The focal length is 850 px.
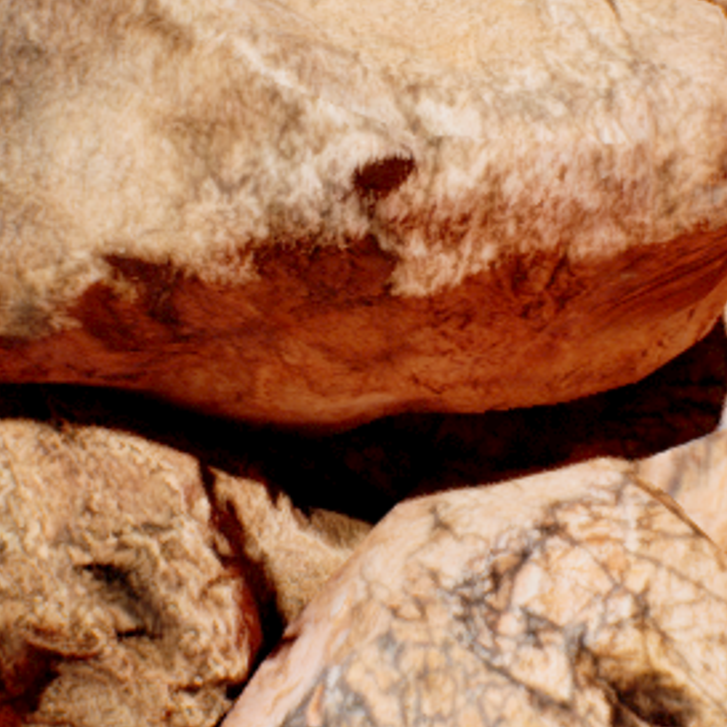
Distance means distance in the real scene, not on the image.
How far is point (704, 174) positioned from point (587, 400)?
4.95 meters

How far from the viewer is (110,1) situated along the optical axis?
16.9 feet

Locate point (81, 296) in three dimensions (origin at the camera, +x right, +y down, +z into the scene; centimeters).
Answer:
(-199, -53, 621)

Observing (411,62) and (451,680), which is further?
(451,680)

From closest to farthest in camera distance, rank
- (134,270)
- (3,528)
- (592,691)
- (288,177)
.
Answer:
(288,177)
(134,270)
(592,691)
(3,528)

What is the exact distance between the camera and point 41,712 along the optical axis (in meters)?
9.36

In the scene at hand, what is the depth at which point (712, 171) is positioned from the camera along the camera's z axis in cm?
543

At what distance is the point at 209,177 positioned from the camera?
201 inches

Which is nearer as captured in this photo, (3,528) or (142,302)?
(142,302)

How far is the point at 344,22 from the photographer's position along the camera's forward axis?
5.75m

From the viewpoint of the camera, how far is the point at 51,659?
9.00 m

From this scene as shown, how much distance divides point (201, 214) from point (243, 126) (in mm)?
643

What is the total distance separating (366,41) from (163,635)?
18.5 feet

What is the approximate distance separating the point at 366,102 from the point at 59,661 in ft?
21.5

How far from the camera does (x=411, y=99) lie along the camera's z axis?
4.99m

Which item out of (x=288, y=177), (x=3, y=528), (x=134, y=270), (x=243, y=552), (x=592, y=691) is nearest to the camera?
(x=288, y=177)

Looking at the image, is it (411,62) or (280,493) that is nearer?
(411,62)

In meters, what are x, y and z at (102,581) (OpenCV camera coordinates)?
(-2.33, 1.87, 8.37)

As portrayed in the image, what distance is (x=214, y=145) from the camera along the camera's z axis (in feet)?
16.4

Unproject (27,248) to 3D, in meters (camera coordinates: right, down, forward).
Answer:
(-2.34, -0.85, 6.10)

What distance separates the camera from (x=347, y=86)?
4.93 metres

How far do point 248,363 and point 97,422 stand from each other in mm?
1860

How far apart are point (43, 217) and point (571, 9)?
402 cm
